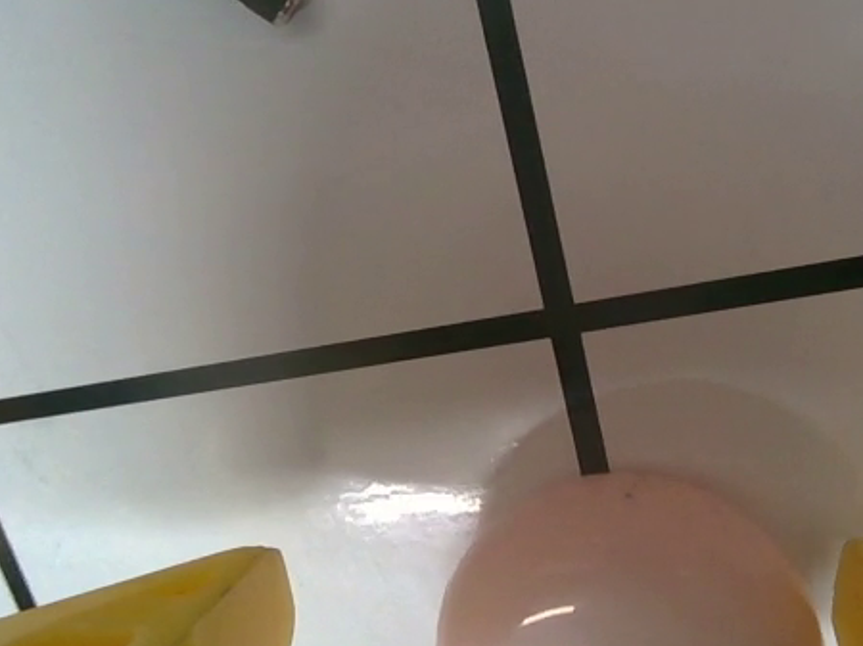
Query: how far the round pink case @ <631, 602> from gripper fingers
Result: 0.9cm
